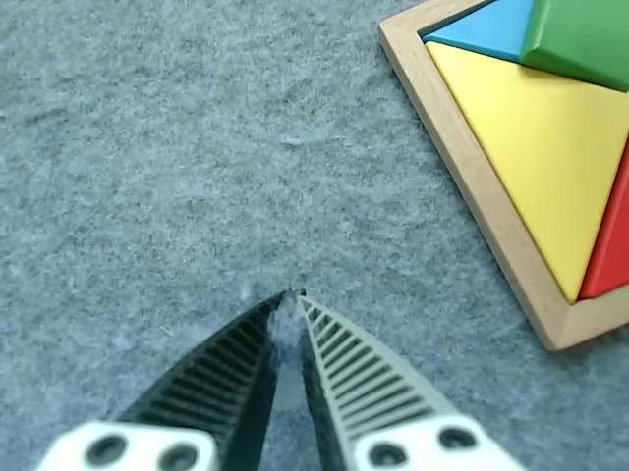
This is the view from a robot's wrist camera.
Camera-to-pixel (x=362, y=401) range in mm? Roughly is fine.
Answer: Around 88 mm.
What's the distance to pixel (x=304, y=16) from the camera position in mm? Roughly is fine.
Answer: Around 175 mm.
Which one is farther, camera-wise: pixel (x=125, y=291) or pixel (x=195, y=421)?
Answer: Pixel (x=125, y=291).
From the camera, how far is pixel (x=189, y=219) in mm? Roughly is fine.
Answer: Around 163 mm.
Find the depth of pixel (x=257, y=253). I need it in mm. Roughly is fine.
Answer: Around 157 mm.
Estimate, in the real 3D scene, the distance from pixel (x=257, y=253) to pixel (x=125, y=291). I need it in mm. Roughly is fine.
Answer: Around 50 mm.
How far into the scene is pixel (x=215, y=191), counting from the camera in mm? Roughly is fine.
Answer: Around 164 mm.
